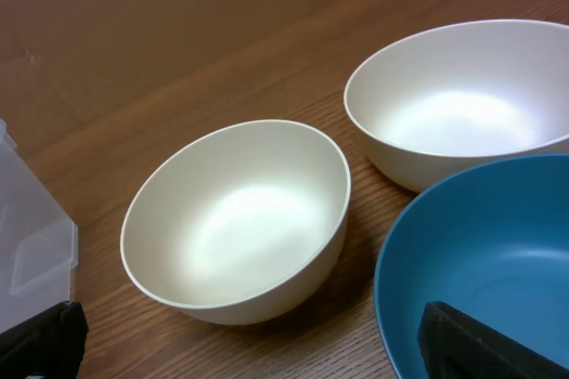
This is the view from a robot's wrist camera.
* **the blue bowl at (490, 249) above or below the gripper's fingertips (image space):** Above
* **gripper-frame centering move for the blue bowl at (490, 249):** Right by 15.0 cm, down by 5.0 cm
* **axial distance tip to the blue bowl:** 11.1 cm
